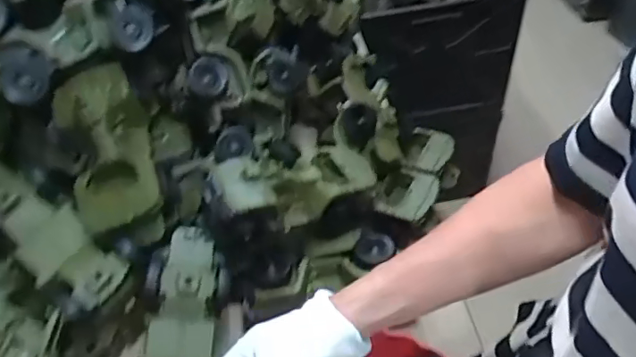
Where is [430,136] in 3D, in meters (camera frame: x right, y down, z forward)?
(0.149, -0.055, 0.687)

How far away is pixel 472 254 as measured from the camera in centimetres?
38.3

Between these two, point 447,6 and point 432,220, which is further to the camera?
point 447,6

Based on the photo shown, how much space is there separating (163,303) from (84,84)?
0.231m

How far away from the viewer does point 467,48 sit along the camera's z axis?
1232 mm

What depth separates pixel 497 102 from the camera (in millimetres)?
1332

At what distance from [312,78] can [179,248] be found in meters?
0.295

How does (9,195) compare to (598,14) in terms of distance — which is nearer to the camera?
(9,195)

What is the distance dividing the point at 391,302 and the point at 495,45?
1.008m

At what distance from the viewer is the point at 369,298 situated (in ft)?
1.272

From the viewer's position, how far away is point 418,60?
1232mm

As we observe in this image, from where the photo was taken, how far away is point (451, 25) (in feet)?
3.879

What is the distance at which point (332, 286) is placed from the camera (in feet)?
1.832

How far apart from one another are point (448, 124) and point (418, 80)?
162 millimetres

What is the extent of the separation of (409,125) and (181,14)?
845 mm

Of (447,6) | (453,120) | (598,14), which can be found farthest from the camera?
(598,14)

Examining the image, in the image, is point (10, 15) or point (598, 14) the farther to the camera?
point (598, 14)

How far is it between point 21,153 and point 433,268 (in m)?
0.462

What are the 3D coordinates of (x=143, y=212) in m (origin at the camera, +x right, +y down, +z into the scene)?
(-0.161, 0.032, 0.477)

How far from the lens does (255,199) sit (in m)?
0.503

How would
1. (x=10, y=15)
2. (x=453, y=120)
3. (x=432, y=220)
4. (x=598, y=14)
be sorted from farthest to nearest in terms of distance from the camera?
1. (x=598, y=14)
2. (x=453, y=120)
3. (x=432, y=220)
4. (x=10, y=15)

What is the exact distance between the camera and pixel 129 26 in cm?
52.6

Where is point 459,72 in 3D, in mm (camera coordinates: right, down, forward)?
(348, -261, 1273)
